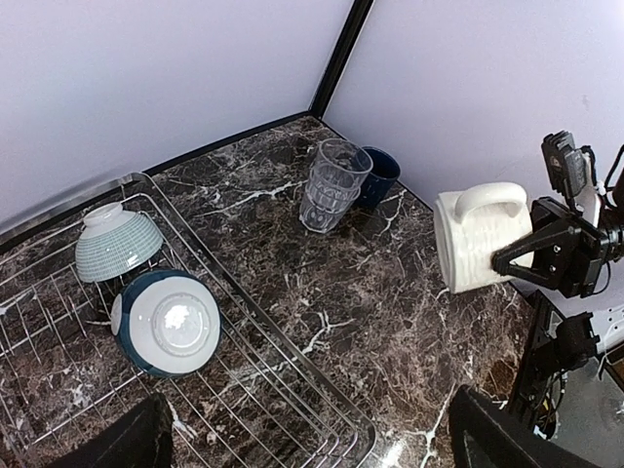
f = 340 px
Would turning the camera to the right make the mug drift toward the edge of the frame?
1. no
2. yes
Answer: 1
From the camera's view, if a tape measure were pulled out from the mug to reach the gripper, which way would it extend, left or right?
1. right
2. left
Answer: 2
